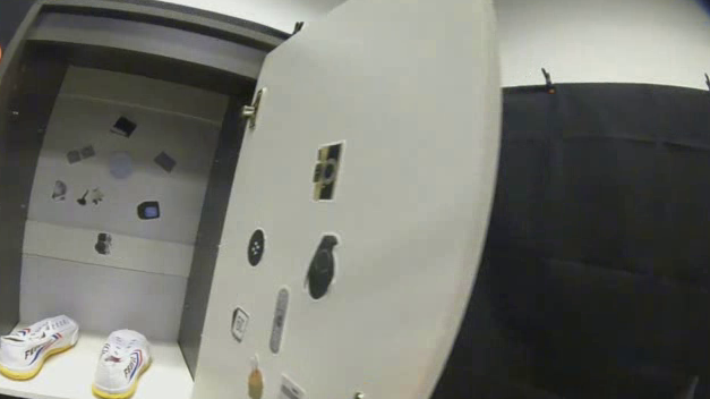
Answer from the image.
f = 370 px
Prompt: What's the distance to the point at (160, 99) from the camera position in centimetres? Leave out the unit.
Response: 68.8

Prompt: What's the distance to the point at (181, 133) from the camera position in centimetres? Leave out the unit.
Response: 71.3

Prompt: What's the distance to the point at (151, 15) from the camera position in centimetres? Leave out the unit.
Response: 37.2

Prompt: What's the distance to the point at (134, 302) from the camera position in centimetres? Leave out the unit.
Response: 63.6

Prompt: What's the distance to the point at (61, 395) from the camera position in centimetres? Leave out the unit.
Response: 31.7

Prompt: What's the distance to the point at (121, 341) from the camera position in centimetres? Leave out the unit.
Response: 50.7

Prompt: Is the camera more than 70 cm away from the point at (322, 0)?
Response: yes

